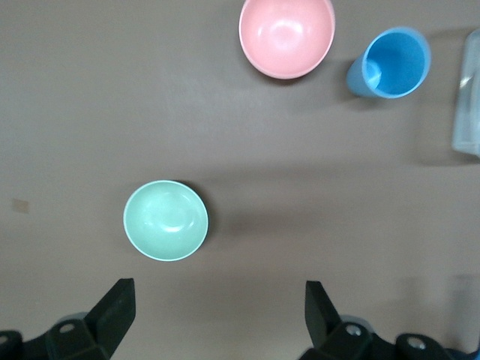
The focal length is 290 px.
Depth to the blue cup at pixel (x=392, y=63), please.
17.1in
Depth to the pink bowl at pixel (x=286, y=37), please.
18.0in
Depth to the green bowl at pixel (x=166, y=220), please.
20.4in
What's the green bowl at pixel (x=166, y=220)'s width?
5.5in
